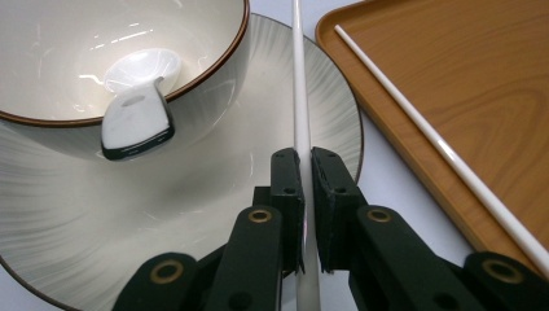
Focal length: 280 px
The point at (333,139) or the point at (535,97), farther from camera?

The point at (535,97)

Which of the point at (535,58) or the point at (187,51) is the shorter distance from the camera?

The point at (187,51)

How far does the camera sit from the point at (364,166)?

Roughly 163 millimeters

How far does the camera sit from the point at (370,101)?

Roughly 182 millimeters

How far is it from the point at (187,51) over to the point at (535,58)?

Roughly 246 millimeters

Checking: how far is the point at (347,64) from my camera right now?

Roughly 199 millimeters

